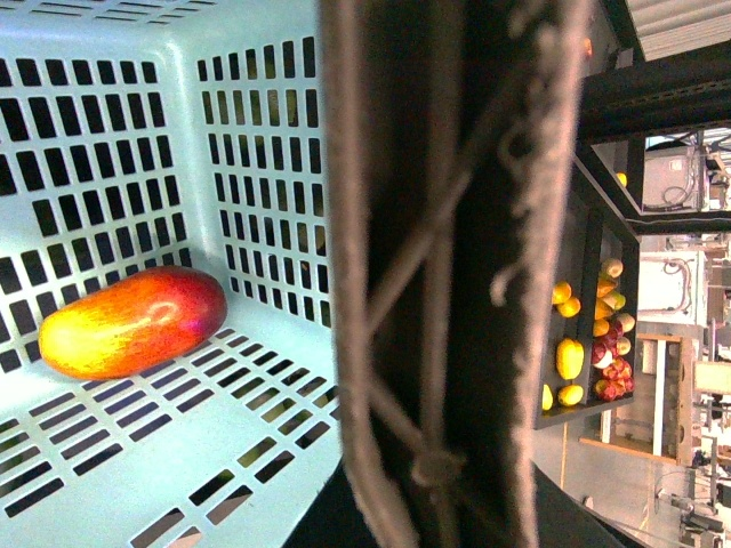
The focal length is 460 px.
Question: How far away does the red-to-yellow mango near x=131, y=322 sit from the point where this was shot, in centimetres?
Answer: around 27.2 cm

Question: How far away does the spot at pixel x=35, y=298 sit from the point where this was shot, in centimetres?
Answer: around 26.4 cm

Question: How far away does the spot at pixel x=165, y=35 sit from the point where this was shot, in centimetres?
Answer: around 28.2 cm

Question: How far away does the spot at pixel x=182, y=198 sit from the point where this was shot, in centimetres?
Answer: around 32.3 cm

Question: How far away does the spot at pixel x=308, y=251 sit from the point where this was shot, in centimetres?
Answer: around 29.0 cm

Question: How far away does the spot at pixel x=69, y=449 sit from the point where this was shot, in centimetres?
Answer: around 24.7 cm

